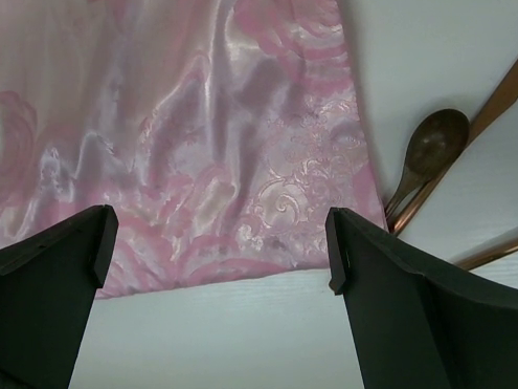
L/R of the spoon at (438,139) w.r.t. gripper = right
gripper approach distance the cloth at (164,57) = 19 centimeters
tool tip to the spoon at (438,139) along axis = 10 centimeters
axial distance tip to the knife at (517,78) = 13 centimeters
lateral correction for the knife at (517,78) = right
